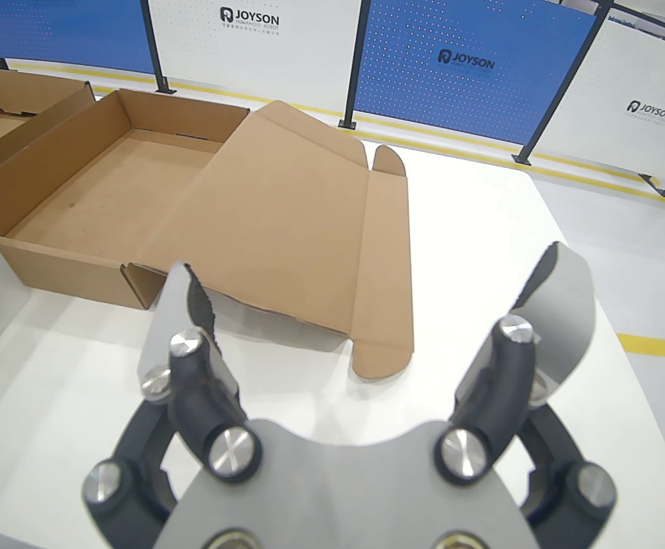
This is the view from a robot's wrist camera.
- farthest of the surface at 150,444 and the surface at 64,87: the surface at 64,87
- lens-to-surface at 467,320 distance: 33.9 cm
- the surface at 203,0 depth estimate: 185.7 cm
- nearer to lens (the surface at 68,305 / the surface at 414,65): the surface at 68,305
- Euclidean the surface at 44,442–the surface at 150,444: 24.5 cm
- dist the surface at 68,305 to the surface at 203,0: 249.6 cm
